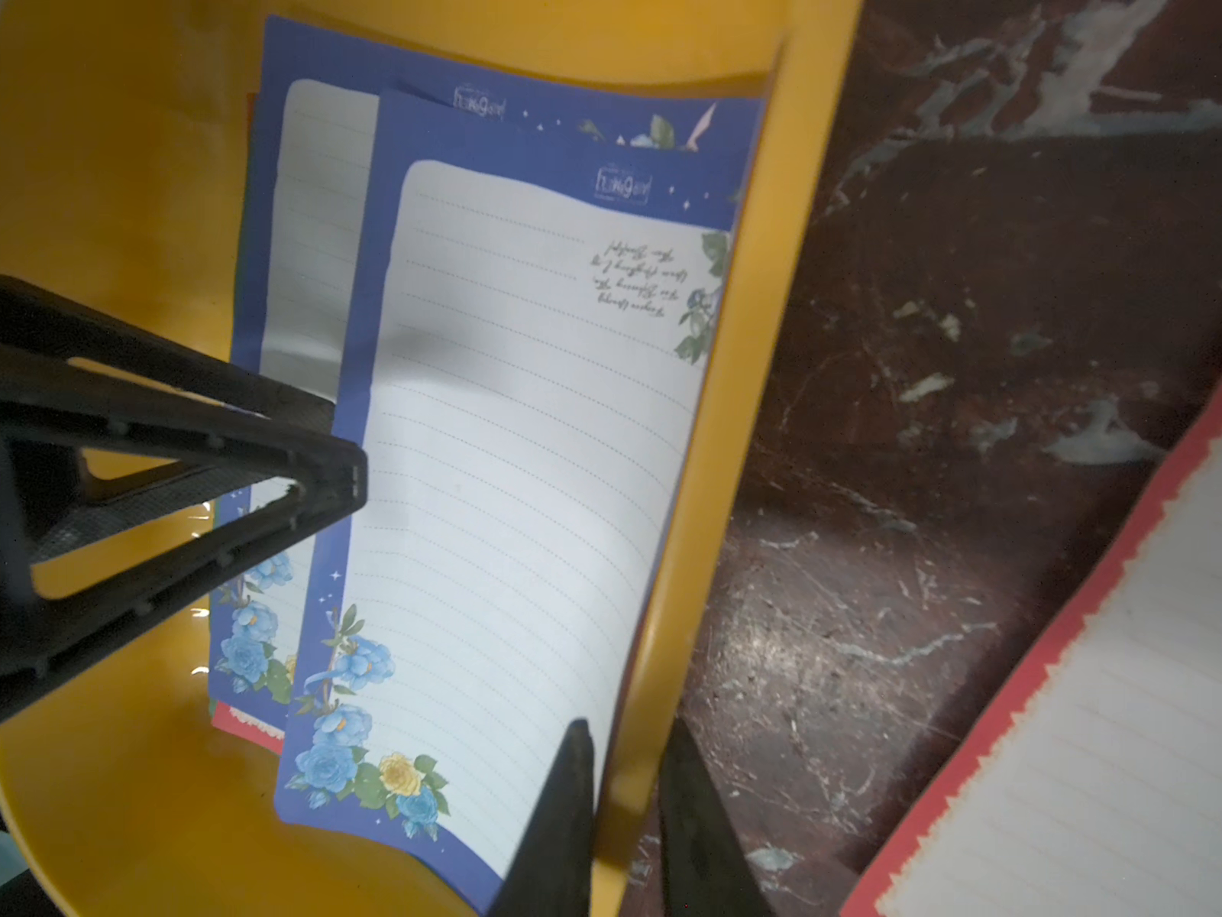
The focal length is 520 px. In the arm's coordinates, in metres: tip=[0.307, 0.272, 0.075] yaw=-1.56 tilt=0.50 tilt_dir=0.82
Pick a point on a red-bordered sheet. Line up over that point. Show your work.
Red-bordered sheet: pixel (1174, 674)
Where the gripper would land: (626, 746)
Offset right in the image ~ 0.105 m
Offset up in the image ~ 0.004 m
Image right, in the arm's axes = (cos(yaw), sin(yaw)) = (cos(-1.56), sin(-1.56)) = (0.011, -1.000)
Image up, in the arm's axes = (-sin(yaw), cos(yaw)) = (1.000, 0.011)
Move = offset right * image right + offset up * image up = 0.105 * (0.011, -1.000) + 0.004 * (1.000, 0.011) = (0.005, -0.105) m
Goal = tip + move = (0.307, 0.272) + (0.005, -0.105) = (0.312, 0.167) m
Length of the move = sqrt(0.005**2 + (-0.105)**2) = 0.105 m
Lined up before moving (within 0.02 m)? 0.105 >= 0.02, so no
